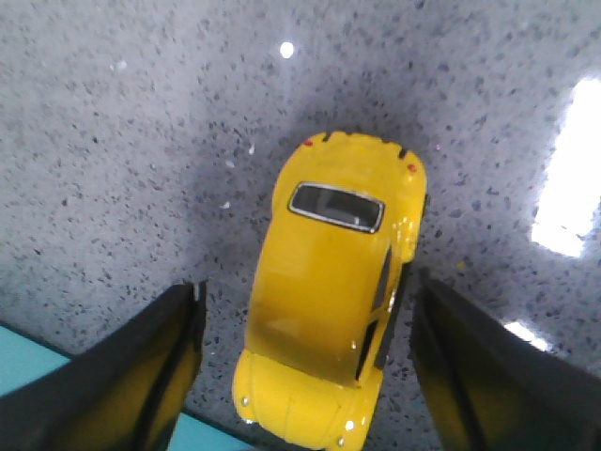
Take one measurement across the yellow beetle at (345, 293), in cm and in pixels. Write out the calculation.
Physical size: about 4.1 cm
Edges: (255, 273), (394, 304)
Size in pixels = sqrt((394 - 255)^2 + (304 - 273)^2) = 142 px
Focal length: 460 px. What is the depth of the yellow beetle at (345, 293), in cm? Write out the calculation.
Depth = focal length * physical size / size in pixels = 460 * 4.1 / 142 = 13.3 cm
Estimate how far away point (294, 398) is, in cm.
14.0
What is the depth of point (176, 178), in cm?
17.9
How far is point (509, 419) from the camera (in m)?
0.073
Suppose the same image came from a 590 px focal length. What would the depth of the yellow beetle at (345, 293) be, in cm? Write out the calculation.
Depth = focal length * physical size / size in pixels = 590 * 4.1 / 142 = 17.0 cm
